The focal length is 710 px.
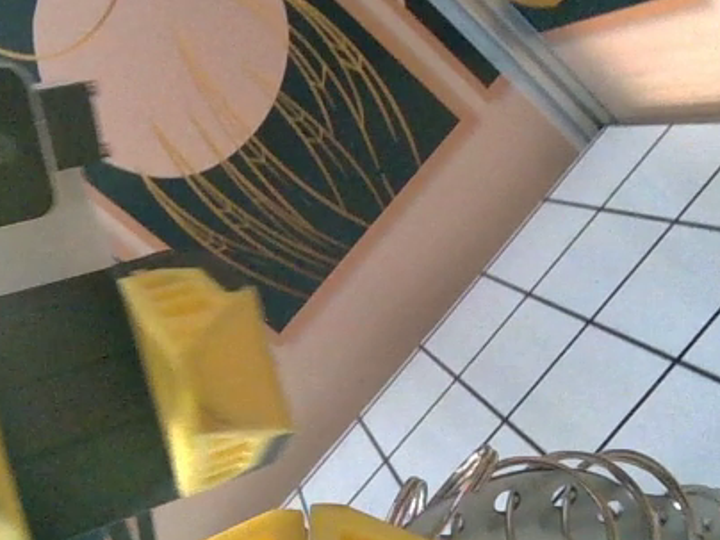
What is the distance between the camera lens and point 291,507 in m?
0.744

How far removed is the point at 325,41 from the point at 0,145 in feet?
1.962

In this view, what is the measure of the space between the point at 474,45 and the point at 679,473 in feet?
1.673

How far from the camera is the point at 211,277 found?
169 millimetres

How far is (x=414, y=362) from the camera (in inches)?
29.12

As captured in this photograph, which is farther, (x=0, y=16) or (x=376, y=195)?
(x=376, y=195)

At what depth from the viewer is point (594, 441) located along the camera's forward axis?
1.559ft

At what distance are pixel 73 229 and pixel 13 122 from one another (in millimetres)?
32

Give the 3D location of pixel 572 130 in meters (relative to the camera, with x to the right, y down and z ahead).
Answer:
(0.233, -0.153, 0.805)

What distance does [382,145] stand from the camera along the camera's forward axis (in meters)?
0.770

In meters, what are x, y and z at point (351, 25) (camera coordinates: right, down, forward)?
(-0.010, -0.254, 0.740)

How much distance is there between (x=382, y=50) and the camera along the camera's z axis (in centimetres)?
75.2

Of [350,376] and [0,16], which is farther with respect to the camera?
[350,376]

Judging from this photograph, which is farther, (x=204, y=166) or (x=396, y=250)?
(x=396, y=250)

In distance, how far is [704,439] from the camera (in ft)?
1.350

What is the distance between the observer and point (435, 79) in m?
0.770

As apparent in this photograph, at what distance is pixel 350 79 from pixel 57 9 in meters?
0.301

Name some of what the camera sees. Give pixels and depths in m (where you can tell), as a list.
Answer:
- patterned wall [259, 118]: 0.734 m
- keyring [615, 519]
